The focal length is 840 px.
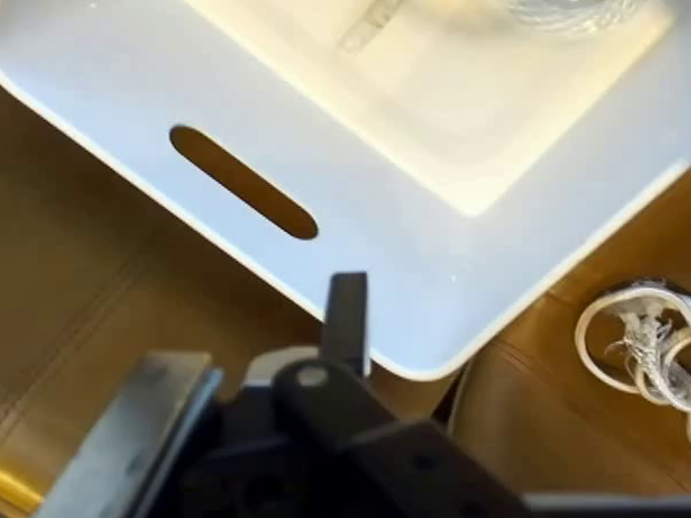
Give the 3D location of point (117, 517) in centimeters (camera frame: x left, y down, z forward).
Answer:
(2.5, 2.8, 9.4)

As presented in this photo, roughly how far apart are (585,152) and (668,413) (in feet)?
0.843

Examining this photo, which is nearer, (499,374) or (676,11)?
(676,11)

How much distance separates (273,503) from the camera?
104mm

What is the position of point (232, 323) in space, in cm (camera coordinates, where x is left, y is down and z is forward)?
(6.6, 3.8, 50.1)

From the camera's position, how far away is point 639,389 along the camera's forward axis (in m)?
0.589

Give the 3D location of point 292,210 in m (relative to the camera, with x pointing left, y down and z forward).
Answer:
(0.031, -0.029, 0.501)

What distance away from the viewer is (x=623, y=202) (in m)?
0.353

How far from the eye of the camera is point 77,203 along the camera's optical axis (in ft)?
1.606

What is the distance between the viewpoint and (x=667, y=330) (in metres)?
0.563

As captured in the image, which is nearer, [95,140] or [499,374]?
[95,140]

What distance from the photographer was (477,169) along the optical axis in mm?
538

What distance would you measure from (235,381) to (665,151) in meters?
0.265

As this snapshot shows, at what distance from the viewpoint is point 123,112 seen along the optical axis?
0.448m

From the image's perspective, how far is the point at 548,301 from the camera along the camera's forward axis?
0.569 m

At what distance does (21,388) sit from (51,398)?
1.5 cm

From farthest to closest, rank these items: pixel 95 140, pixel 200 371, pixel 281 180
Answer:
pixel 281 180, pixel 95 140, pixel 200 371

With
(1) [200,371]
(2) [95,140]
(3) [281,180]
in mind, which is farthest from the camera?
(3) [281,180]

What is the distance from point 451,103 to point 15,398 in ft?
0.969

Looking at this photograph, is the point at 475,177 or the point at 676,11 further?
the point at 475,177

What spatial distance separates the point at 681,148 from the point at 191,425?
0.914ft

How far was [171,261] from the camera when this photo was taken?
50.1 cm

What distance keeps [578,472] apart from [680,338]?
4.82 inches
